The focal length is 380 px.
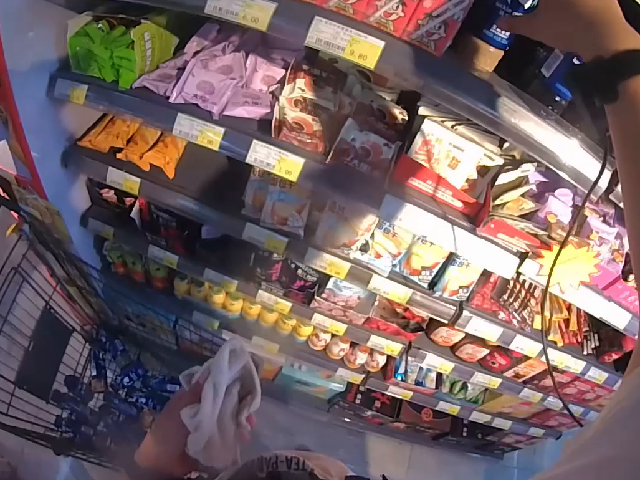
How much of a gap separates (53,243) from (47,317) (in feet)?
0.638

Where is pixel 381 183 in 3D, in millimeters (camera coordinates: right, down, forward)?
(91, -86, 570)

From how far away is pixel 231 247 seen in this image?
827mm

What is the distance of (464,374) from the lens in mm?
932

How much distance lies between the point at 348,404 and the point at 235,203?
0.893m

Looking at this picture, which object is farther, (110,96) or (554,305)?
(554,305)

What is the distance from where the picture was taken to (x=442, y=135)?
1.781 ft

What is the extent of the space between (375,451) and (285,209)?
1204 mm

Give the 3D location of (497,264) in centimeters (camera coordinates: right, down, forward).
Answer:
(31.8, 4.0, 63.6)

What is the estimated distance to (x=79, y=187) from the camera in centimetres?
78.4

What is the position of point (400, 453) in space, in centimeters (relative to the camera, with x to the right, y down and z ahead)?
(34.7, 92.3, 145.7)

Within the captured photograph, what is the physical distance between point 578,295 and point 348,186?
18.20 inches

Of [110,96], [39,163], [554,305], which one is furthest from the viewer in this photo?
[554,305]

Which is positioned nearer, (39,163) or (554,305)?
(39,163)

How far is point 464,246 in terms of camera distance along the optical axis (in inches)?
26.43

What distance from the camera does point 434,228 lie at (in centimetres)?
57.0

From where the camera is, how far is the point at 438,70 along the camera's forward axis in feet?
1.329

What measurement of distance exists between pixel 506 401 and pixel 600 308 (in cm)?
65.0

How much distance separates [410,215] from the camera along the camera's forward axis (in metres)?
0.565

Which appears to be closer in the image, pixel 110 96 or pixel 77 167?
pixel 110 96

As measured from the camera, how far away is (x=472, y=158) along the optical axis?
1.821ft

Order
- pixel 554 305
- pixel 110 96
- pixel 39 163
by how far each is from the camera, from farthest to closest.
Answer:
pixel 554 305
pixel 39 163
pixel 110 96

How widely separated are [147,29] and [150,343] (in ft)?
3.030
